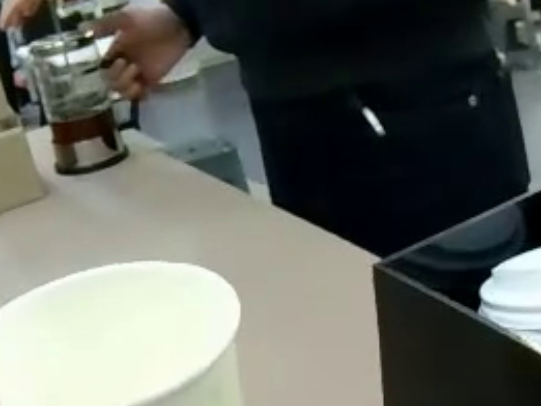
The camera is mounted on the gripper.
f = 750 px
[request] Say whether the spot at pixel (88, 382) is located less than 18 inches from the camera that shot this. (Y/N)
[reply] Y
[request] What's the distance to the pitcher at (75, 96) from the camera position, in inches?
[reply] around 36.0 inches
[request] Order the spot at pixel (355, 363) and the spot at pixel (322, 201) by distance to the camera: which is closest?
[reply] the spot at pixel (355, 363)
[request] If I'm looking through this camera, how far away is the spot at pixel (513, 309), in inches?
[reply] around 9.9 inches
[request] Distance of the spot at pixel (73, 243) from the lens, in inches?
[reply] around 28.1 inches
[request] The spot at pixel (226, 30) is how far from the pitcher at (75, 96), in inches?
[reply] around 9.2 inches
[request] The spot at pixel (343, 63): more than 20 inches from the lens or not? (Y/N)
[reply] Y
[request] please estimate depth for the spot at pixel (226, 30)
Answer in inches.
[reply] around 31.4 inches
